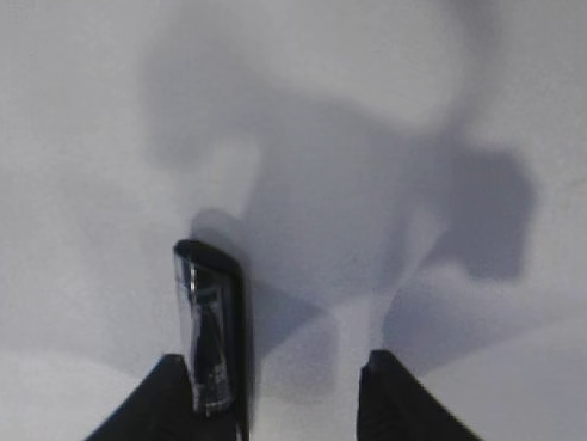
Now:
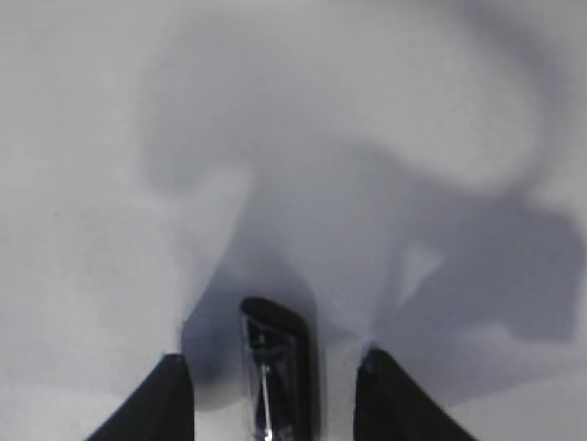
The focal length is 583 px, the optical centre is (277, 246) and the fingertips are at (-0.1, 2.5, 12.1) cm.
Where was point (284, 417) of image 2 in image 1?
[218, 354]
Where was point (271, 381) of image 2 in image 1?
[207, 321]
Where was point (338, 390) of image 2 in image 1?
[274, 327]
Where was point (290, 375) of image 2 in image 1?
[224, 314]
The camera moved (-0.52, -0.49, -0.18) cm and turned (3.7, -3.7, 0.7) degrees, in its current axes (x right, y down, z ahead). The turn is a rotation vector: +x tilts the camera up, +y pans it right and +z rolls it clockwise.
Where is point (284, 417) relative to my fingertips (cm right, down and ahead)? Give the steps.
In image 1: (218, 354)
Lens distortion: small
Without the rotation = (218, 354) rotated by (-3.7, 3.7, -0.7) degrees = (257, 393)
Parallax in x = 257 - 284 = -27 px
Pixels from centre = 257 - 277 = -20 px
Depth = (focal length * move right - pixels from centre * move ahead) / parallax = (583 * (-0.52) - (-20) * (-0.18)) / (-27) = (-303.16 - 3.6) / (-27) = -306.76 / (-27) = 11.4 cm
Right of the camera = (x - centre x) * depth / focal length = (284 - 277) * 11.4 / 583 = 0.1 cm
Down from the camera = (y - centre y) * depth / focal length = (417 - 246) * 11.4 / 583 = 3.3 cm
Offset = (right, down, depth) - fingertips = (0.1, 3.3, 11.4) - (-0.1, 2.5, 12.1) = (0.2, 0.8, -0.7) cm
Would the fingertips close on that exact spot? yes
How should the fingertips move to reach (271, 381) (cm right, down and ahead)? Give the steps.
In image 1: (207, 321)
Lens distortion: small
Without the rotation = (207, 321) rotated by (-3.7, 3.7, -0.7) degrees = (246, 360)
Parallax in x = 246 - 271 = -25 px
Pixels from centre = 246 - 277 = -31 px
Depth = (focal length * move right - pixels from centre * move ahead) / parallax = (583 * (-0.52) - (-31) * (-0.18)) / (-25) = (-303.16 - 5.58) / (-25) = -308.74 / (-25) = 12.3 cm
Right of the camera = (x - centre x) * depth / focal length = (271 - 277) * 12.3 / 583 = -0.1 cm
Down from the camera = (y - centre y) * depth / focal length = (381 - 246) * 12.3 / 583 = 2.8 cm
Offset = (right, down, depth) - fingertips = (-0.1, 2.8, 12.3) - (-0.1, 2.5, 12.1) = (0.0, 0.3, 0.2) cm
Would the fingertips close on that exact spot? yes
